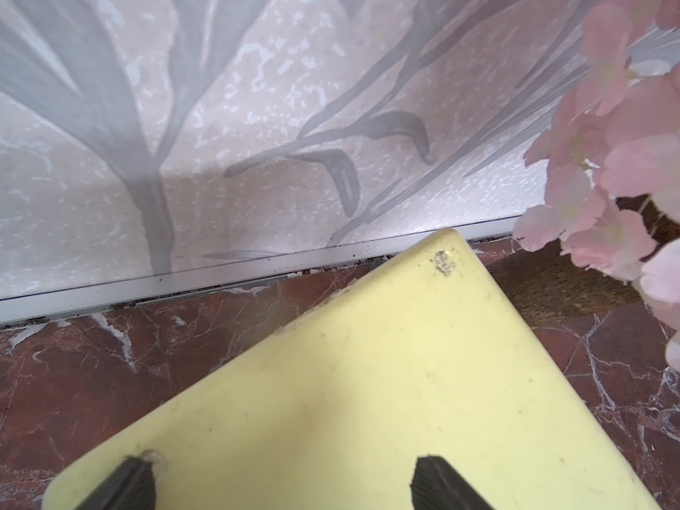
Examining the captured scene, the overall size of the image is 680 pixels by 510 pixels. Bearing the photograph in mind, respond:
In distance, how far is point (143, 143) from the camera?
0.221m

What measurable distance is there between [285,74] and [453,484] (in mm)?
218

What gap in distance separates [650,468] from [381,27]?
1.796 ft

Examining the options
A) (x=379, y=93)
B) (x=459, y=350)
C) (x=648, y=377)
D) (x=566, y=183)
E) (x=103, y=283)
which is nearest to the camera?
(x=459, y=350)

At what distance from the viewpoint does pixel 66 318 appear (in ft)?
0.954

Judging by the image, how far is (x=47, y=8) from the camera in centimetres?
14.2

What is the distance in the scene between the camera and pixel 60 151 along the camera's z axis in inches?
7.83

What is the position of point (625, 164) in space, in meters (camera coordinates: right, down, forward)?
(0.097, -0.029, 0.144)

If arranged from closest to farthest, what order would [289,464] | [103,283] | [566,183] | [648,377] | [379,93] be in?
[289,464] < [566,183] < [379,93] < [103,283] < [648,377]

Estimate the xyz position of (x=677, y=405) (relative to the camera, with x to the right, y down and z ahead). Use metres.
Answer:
(0.430, 0.185, 0.533)

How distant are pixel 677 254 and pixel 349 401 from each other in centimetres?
11.0

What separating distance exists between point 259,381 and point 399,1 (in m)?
0.210

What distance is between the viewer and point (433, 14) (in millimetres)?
235

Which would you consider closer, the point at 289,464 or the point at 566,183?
the point at 289,464

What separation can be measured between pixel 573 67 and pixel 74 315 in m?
0.483

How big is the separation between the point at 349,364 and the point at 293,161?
20.5 cm

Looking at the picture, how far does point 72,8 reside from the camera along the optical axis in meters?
0.147

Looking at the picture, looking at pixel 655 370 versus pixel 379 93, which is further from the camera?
pixel 655 370

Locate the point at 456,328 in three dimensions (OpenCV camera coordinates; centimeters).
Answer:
(4.6, 2.9, 15.6)

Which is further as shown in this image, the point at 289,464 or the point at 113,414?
the point at 113,414

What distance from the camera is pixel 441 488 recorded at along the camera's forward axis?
82 millimetres

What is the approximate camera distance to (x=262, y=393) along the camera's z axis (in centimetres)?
11.5

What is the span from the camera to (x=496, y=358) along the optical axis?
0.513ft
